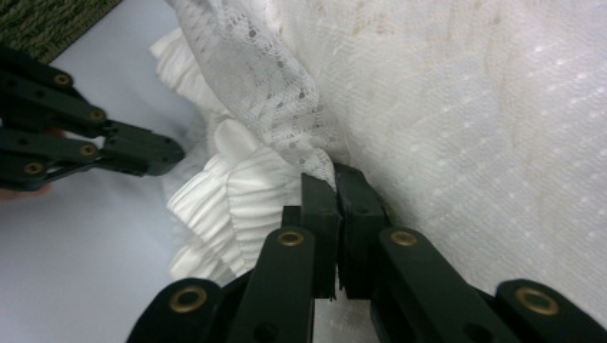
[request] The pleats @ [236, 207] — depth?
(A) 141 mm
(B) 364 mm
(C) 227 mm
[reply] A
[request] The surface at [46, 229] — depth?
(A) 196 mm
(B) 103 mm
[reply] A
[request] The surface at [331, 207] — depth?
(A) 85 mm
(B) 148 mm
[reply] A
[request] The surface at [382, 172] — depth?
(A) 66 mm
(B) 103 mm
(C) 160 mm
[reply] B
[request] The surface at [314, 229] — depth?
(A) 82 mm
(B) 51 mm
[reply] A
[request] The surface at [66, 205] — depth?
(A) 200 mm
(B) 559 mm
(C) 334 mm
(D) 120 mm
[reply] A
